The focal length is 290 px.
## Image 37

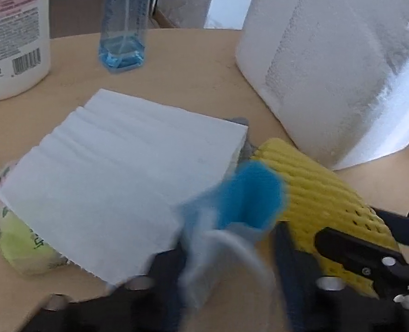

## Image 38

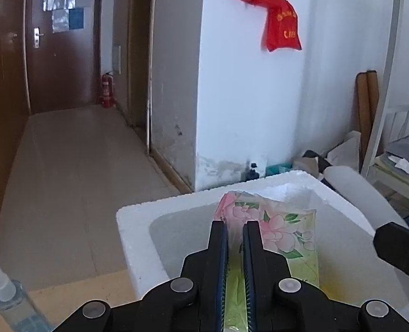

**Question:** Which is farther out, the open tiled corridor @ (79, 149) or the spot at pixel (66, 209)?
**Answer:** The open tiled corridor @ (79, 149), I'd say.

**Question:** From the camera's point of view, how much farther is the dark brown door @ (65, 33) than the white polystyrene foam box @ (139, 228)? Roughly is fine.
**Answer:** About 2851 mm further away.

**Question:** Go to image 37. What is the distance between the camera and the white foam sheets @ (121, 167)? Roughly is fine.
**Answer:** I'd say 158 mm.

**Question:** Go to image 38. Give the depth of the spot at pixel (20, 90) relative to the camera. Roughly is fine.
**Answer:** Somewhere near 2683 mm.

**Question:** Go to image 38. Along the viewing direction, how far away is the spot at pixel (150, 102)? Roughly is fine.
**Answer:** That's 2123 mm.

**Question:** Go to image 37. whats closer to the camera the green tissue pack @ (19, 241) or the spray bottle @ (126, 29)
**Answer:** The green tissue pack is closer.

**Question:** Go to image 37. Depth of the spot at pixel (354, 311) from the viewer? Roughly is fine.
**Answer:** 62 mm from the camera.

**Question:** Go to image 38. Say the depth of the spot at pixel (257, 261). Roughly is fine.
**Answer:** It's roughly 91 mm from the lens.

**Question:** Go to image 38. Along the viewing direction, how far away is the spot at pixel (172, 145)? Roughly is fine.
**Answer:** The camera is 1865 mm from the spot at pixel (172, 145).

